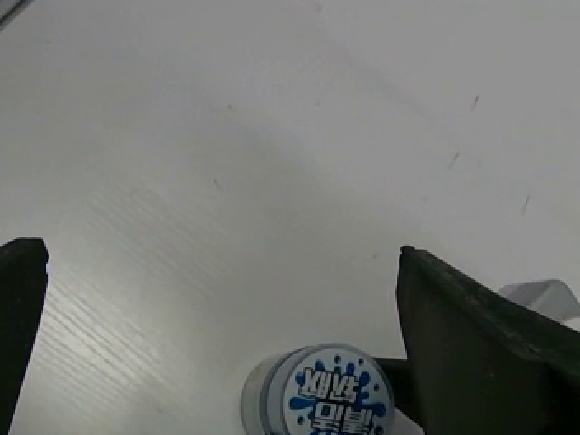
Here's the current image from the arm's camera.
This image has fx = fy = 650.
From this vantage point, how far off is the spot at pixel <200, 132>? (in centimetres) Roughly 42.8 cm
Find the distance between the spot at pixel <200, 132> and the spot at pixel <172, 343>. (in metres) Roughly 0.139 m
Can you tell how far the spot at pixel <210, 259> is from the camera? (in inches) Roughly 15.9 in
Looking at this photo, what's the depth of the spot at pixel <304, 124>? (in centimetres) Roughly 45.4 cm
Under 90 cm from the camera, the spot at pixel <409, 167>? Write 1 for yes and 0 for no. 1
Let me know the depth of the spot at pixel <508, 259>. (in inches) Roughly 18.6 in
